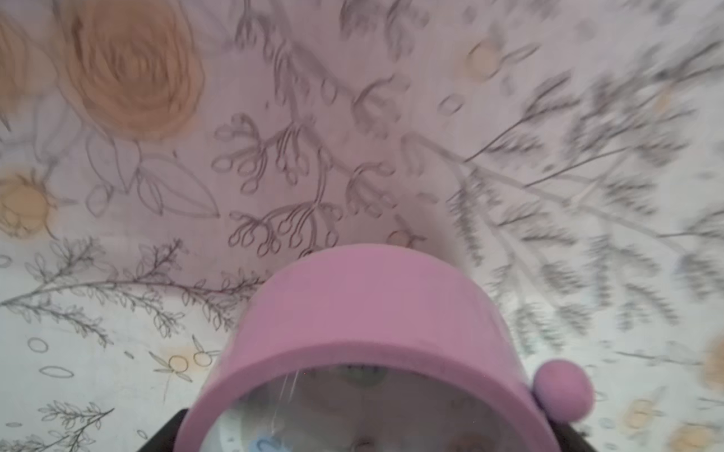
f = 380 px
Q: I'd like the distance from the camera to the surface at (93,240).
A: approx. 12.2 centimetres
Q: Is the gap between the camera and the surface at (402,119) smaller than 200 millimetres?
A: yes
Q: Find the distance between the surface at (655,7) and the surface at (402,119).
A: approx. 7.4 centimetres
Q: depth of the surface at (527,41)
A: approx. 10.2 centimetres
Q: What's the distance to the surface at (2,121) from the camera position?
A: approx. 10.9 centimetres
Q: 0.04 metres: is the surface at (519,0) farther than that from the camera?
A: yes
